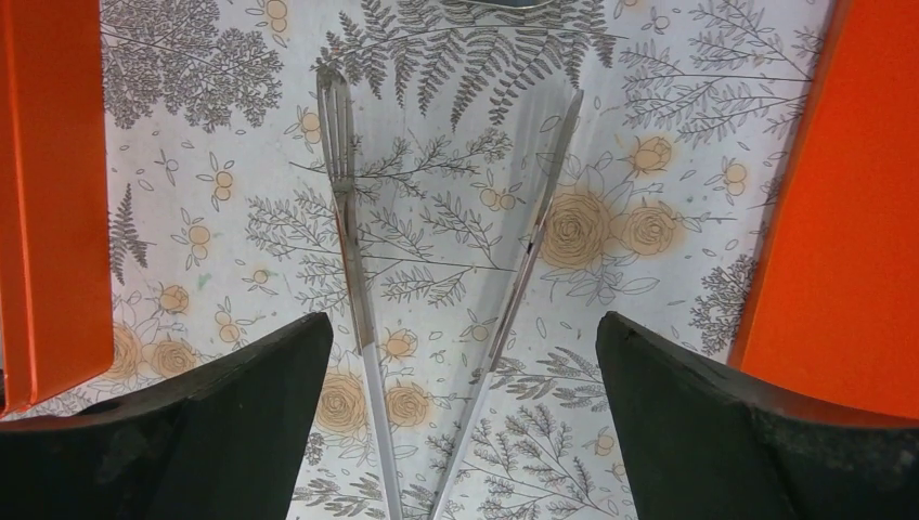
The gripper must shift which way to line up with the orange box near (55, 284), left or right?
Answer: left
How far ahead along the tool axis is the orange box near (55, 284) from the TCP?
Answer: 2.6 in
